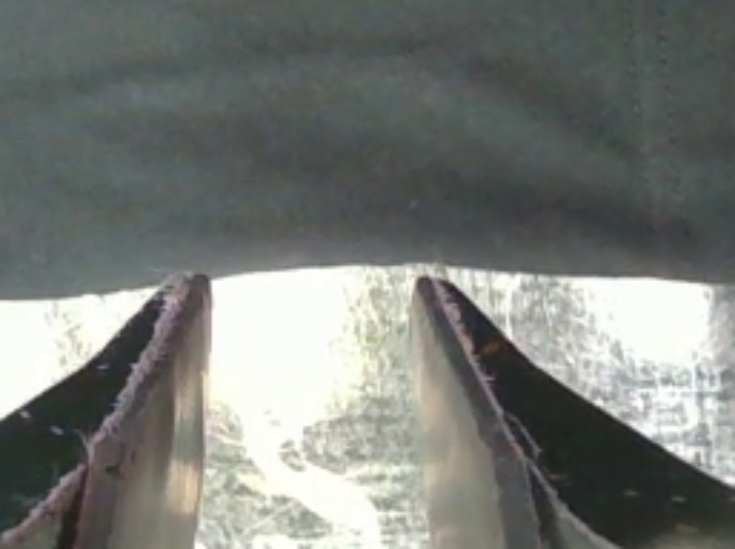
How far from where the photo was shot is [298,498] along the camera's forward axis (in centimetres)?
26.7

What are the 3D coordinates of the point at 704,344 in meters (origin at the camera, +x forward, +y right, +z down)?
(0.231, 0.068, 0.014)

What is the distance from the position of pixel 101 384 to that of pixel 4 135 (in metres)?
0.146

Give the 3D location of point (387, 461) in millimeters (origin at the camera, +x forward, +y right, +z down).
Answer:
(258, 4, 42)

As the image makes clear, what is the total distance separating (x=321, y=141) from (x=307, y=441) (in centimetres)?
7.3

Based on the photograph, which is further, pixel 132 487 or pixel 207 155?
pixel 207 155

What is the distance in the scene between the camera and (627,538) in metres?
0.070

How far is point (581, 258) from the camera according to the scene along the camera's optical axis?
0.225 m

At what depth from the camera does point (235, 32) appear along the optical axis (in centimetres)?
21.8

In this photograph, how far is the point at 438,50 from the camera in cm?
21.2

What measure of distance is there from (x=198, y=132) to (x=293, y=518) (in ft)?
0.319

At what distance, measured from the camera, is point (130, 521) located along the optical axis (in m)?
0.092

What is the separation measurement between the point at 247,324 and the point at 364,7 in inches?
3.02

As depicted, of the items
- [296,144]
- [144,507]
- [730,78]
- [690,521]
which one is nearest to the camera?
[690,521]

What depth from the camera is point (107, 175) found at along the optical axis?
0.776ft

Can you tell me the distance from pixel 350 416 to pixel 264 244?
45 mm

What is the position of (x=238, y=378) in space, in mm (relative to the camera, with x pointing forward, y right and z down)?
(255, -29, 23)

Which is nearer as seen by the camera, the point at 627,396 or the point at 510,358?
the point at 510,358

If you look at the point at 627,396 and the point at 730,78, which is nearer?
the point at 730,78

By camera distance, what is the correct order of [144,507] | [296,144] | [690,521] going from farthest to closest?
[296,144] > [144,507] > [690,521]

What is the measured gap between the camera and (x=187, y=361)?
0.422 ft

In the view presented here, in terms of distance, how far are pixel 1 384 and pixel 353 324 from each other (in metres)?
0.089

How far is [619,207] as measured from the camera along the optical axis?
21.9 cm
